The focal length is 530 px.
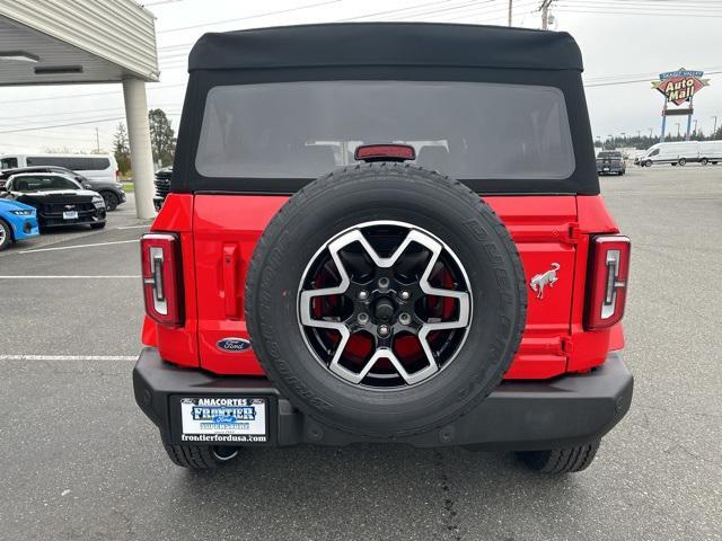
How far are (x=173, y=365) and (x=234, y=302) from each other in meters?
0.42

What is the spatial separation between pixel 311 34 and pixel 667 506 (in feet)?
8.49

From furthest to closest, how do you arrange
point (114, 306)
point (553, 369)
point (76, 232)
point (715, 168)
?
point (715, 168) → point (76, 232) → point (114, 306) → point (553, 369)

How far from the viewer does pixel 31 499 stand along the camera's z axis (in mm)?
2496

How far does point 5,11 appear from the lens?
875cm

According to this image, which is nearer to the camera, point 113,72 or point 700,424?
point 700,424

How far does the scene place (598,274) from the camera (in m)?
2.06

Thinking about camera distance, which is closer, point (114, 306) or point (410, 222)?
point (410, 222)

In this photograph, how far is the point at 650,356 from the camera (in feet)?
14.1

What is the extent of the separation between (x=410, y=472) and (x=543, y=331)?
108 centimetres

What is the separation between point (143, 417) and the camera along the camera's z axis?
330cm

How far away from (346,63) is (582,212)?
1.10 m

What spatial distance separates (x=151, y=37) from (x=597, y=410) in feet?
56.2

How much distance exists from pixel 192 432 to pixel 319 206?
1049mm

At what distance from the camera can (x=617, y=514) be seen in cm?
237

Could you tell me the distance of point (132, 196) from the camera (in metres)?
30.8

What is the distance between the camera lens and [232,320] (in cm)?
214

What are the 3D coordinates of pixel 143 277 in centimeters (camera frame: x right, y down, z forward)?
(-90, 3, 221)

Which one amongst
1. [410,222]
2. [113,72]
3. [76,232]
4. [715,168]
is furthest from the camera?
[715,168]

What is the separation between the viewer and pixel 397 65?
215 centimetres

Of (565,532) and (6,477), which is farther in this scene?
(6,477)

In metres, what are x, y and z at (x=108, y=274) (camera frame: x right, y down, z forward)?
(-3.64, 0.06, 7.70)

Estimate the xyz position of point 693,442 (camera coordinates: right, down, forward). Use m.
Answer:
(1.85, 0.96, 2.97)
